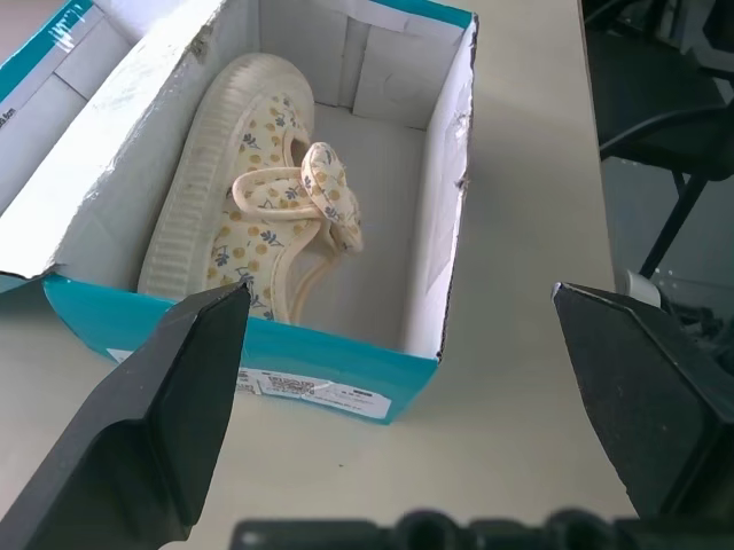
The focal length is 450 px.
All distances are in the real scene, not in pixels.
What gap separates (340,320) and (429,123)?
0.514 ft

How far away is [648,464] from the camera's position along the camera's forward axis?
0.070 meters

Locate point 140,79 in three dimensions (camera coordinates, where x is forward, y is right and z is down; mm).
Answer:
(191, -97, -84)

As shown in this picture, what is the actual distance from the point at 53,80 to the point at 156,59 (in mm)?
59

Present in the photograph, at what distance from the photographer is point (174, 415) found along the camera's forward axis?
0.064 m

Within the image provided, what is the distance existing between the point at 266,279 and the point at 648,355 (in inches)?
5.51

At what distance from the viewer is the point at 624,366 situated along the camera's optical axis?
7.6cm

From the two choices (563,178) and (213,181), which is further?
(563,178)

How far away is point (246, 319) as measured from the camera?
3.88 inches

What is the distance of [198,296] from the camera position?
0.292 ft

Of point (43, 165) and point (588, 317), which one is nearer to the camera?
point (588, 317)

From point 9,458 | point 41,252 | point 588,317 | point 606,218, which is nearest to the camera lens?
point 588,317

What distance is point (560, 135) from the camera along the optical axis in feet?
1.108

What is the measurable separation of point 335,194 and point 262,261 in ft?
0.136

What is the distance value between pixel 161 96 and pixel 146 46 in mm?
41

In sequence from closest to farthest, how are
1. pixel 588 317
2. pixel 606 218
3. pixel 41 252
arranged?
pixel 588 317 → pixel 41 252 → pixel 606 218

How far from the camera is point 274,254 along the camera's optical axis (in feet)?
0.608

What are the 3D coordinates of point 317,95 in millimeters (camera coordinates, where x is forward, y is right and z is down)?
(300, -34, -121)

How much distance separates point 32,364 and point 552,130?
1.161 feet

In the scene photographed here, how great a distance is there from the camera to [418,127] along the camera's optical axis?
30.9 centimetres

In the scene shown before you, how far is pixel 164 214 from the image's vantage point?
187mm

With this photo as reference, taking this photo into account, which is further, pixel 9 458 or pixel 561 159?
pixel 561 159

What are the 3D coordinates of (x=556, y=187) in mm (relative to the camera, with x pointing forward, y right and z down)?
(310, 130, -62)
